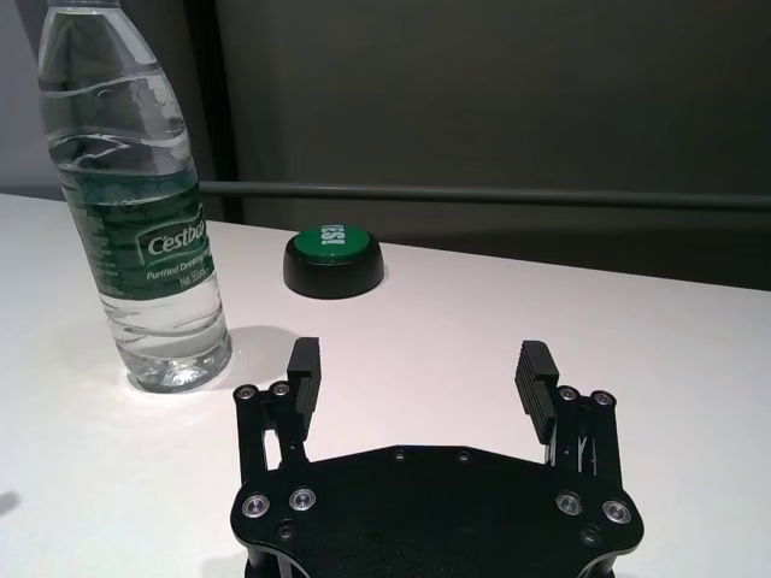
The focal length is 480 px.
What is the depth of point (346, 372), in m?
0.296
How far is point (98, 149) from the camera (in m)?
0.205
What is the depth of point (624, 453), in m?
0.241
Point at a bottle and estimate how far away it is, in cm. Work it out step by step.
Pixel: (118, 143)
Edges: (71, 209), (195, 171)
Apparent size = √((195 - 71)² + (209 - 171)²) = 130 px
Physical size ≈ 5.8 cm
Depth = focal length × physical size / apparent size = 480 × 5.8 / 130 = 21.4 cm
